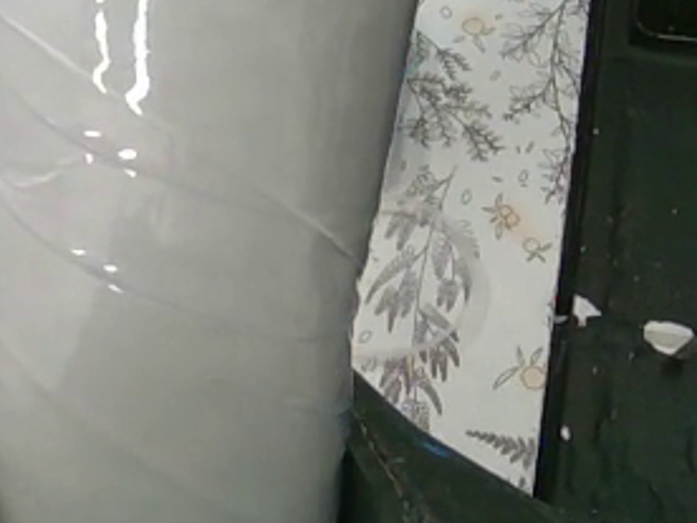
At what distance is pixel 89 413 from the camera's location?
90mm

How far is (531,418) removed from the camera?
34.4 cm

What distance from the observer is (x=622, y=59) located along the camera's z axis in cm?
42.4

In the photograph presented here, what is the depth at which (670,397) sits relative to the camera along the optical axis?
35.1 centimetres

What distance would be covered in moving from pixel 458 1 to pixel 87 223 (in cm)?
37.5

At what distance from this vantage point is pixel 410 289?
0.37 metres

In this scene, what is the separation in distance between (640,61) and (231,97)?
14.39 inches

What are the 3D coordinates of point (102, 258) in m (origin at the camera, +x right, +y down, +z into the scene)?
(-0.022, 0.000, 0.087)

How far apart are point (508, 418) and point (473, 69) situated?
5.96 inches

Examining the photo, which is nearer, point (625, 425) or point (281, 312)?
point (281, 312)

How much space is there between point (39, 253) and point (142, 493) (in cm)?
2.4

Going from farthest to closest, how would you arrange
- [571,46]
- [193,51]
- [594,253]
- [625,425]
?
[571,46] → [594,253] → [625,425] → [193,51]

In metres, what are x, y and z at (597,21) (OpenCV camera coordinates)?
(0.101, -0.100, 0.433)

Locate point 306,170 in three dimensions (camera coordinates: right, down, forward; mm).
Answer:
(-4, -8, 91)

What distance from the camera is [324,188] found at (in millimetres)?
93

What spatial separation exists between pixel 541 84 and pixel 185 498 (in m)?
0.35

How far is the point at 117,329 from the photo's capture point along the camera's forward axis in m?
0.09

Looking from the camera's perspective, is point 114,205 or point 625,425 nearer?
point 114,205

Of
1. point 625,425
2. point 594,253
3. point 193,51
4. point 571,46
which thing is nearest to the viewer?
point 193,51

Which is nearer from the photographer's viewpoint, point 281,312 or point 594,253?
point 281,312

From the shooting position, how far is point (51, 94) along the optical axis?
86 millimetres

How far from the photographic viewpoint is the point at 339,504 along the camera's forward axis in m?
0.11

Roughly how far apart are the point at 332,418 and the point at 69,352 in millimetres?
28
